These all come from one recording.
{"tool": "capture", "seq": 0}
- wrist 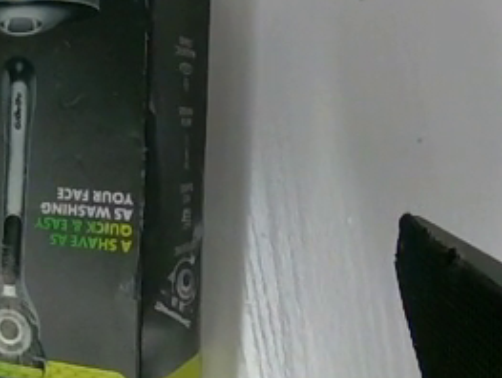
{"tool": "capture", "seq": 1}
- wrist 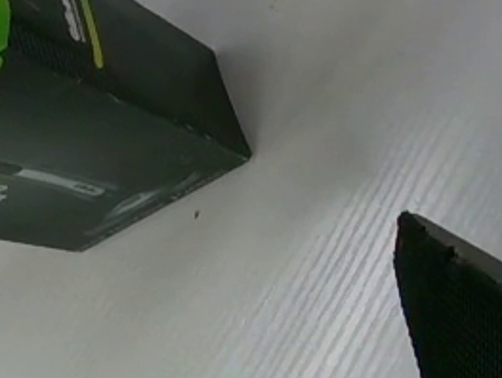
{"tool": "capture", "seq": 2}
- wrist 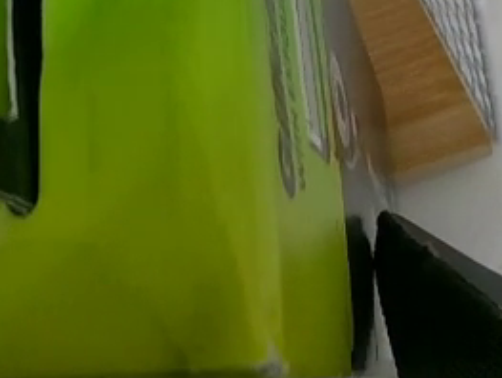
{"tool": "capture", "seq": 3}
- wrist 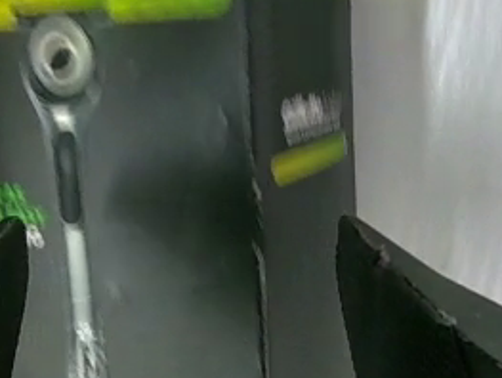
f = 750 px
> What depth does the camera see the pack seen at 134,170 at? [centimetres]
15.9 centimetres
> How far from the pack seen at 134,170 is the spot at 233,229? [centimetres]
2.6 centimetres
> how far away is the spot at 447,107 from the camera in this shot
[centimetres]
18.1 centimetres
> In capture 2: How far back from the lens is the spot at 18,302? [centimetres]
7.5 centimetres
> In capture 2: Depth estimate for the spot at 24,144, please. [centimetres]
7.8 centimetres
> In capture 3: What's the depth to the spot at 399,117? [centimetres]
18.6 centimetres
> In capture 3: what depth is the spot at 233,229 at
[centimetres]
15.1 centimetres
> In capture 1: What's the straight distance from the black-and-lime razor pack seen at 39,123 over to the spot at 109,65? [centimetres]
2.8 centimetres
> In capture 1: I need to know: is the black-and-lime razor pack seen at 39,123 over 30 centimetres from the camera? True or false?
false
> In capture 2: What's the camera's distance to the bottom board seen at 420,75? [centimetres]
27.9 centimetres
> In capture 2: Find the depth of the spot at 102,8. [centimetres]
8.1 centimetres
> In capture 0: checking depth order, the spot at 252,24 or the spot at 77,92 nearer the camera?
the spot at 77,92
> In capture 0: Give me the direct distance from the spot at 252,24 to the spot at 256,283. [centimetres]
9.6 centimetres
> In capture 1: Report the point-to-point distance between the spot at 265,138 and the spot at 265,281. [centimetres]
5.7 centimetres
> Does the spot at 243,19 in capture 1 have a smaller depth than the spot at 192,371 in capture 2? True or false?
false
